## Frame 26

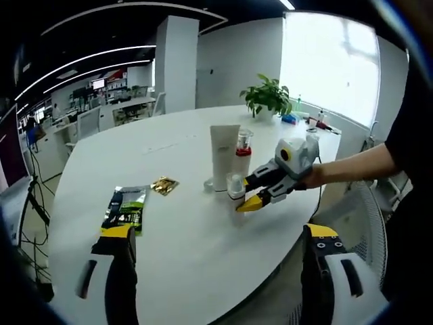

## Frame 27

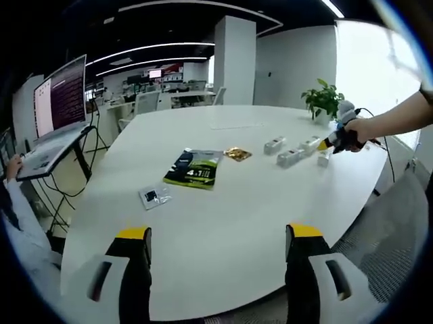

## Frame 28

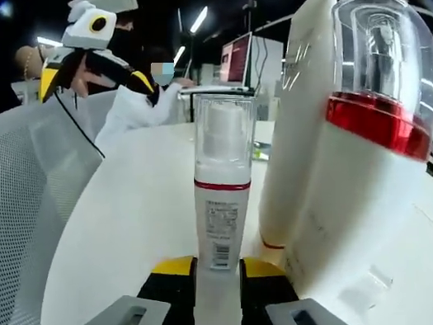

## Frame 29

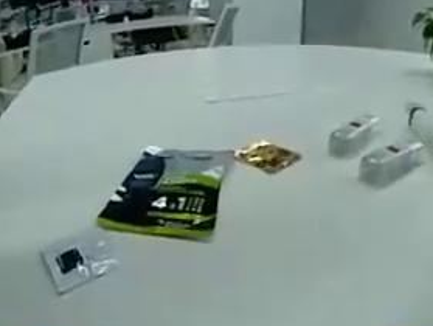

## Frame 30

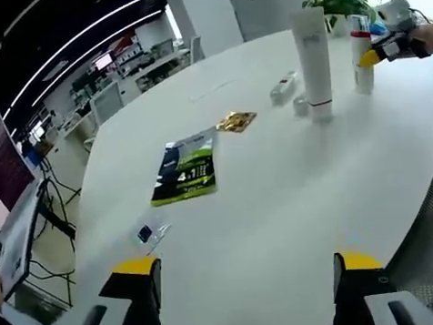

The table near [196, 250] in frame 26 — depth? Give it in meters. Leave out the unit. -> 0.24
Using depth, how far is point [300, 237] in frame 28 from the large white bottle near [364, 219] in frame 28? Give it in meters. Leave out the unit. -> 0.04
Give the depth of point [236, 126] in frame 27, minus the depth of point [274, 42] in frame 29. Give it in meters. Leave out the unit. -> -2.38
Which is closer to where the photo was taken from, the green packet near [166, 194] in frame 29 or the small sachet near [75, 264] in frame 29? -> small sachet
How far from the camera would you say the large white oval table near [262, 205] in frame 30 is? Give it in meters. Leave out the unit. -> 0.22
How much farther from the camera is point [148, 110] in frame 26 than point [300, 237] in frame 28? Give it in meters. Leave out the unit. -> 2.81
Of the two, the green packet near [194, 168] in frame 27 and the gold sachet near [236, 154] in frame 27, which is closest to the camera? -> green packet
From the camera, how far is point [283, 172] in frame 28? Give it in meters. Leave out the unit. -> 0.09
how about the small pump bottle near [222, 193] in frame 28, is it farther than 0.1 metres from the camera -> no
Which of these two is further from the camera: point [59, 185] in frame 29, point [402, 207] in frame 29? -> point [59, 185] in frame 29
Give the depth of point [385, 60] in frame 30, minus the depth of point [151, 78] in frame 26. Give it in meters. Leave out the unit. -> -4.32
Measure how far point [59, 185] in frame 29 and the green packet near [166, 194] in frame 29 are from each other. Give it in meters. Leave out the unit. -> 0.15
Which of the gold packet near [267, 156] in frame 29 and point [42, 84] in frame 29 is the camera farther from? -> point [42, 84] in frame 29
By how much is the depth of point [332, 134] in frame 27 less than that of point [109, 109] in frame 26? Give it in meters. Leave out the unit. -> 1.41
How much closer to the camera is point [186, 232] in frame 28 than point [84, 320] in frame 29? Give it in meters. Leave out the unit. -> 0.05
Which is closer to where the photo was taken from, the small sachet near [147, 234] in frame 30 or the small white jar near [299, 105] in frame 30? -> small sachet
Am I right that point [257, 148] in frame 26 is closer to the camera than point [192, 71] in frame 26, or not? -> yes
